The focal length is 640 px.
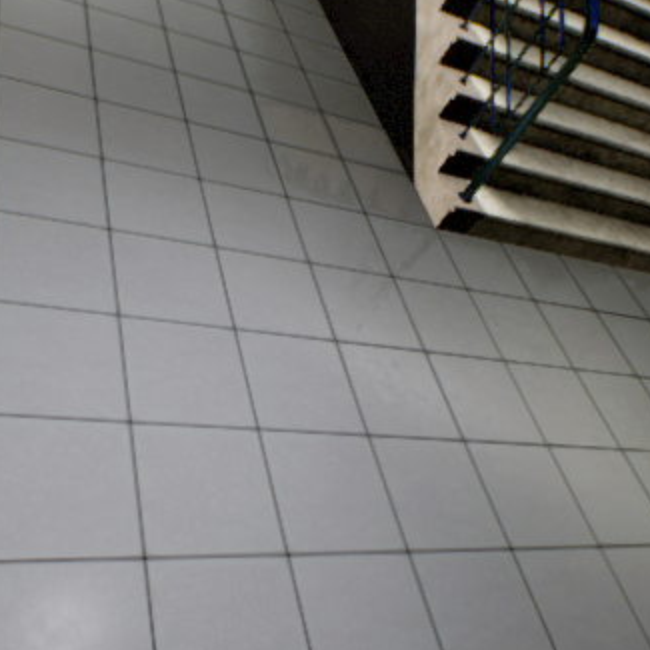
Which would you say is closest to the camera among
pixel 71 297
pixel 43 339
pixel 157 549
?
pixel 157 549

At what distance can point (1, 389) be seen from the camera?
1.97 meters

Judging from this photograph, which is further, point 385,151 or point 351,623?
point 385,151

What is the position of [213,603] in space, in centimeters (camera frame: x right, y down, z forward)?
(-34, 86, 185)

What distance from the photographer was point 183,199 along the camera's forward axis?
3.13m

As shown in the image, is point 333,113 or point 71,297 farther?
point 333,113

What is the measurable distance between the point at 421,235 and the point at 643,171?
81.6 inches

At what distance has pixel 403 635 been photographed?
2109mm

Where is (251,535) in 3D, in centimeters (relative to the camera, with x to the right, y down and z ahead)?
(-25, 71, 208)

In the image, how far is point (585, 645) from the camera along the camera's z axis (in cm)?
247

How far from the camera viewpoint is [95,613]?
1.65m

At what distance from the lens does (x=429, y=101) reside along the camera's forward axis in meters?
4.31

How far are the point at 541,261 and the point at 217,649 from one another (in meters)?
3.39

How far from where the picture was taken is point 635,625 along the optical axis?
2.66 metres

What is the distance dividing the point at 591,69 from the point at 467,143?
4.65 ft

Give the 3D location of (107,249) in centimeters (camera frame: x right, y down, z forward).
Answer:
(-93, -32, 265)

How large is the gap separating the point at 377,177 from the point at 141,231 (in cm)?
181

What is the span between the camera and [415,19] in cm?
473

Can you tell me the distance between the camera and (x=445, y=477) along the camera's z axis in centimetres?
271

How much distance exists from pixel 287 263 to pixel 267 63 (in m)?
2.01

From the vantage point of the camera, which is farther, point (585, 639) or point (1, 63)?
point (1, 63)

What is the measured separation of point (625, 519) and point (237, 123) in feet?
9.41

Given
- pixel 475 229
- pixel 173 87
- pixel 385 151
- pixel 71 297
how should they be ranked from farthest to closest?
1. pixel 385 151
2. pixel 475 229
3. pixel 173 87
4. pixel 71 297
